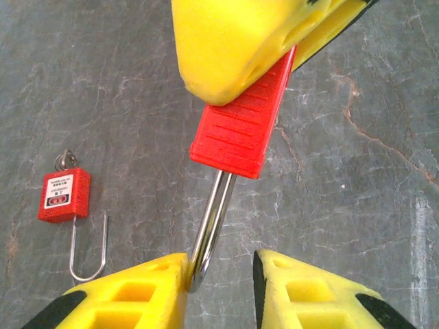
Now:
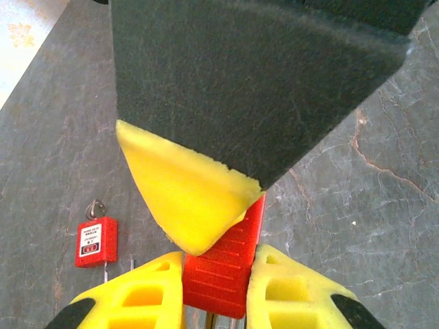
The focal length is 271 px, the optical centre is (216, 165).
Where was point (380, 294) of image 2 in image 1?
[364, 252]
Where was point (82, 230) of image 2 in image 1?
[49, 181]
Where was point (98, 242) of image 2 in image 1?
[68, 194]
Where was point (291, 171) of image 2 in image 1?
[283, 134]
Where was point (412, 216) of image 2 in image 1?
[397, 182]
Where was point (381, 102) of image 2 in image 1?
[373, 77]
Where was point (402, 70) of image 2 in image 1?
[395, 51]
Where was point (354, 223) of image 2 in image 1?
[343, 186]
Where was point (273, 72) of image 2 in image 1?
out of view
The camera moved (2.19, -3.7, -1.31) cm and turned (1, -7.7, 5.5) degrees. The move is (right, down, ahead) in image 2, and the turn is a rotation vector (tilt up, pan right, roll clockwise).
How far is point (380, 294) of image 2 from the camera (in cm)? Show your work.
Same point in image 1: (364, 252)
Lens distortion: small
With the camera's turn undone = (364, 252) rotated by (-1, 7.7, -5.5) degrees = (425, 248)
Parallax in y = 248 - 294 = -46 px
Pixels from centre = 248 - 165 = 83 px
Depth = (focal length * move down - pixels from centre * move ahead) / parallax = (271 * (-3.7) - 83 * (-1.31)) / (-46) = (-1002.7 - (-108.73)) / (-46) = -893.97 / (-46) = 19.4 cm
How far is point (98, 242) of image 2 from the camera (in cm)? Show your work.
Same point in image 1: (68, 194)
Lens distortion: small
With the camera's turn undone = (68, 194) rotated by (-1, 7.7, -5.5) degrees = (115, 208)
Parallax in y = 208 - 242 = -34 px
Pixels from centre = 208 - 165 = 43 px
Depth = (focal length * move down - pixels from centre * move ahead) / parallax = (271 * (-3.7) - 43 * (-1.31)) / (-34) = (-1002.7 - (-56.33)) / (-34) = -946.37 / (-34) = 27.8 cm
